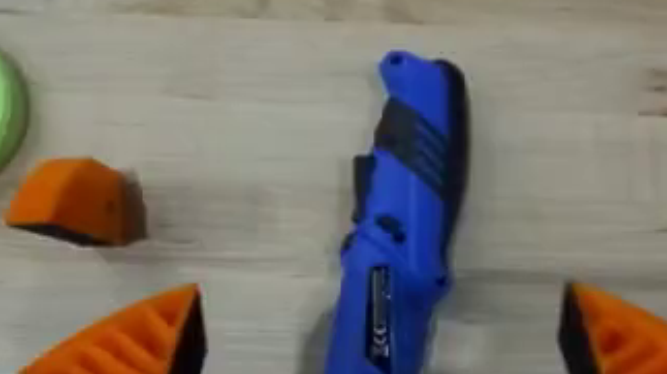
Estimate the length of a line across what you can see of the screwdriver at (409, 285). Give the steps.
Real size: about 5.1 cm
Edges: (341, 274), (447, 292)
Size in pixels = sqrt((447 - 341)^2 + (292 - 274)^2) = 108 px
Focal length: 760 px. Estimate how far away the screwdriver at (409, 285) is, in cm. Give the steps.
Distance from the camera = focal length * real size / size in pixels = 760 * 5.1 / 108 = 35.9 cm
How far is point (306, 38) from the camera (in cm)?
40.6
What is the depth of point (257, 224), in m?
0.399
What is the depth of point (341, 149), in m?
0.401
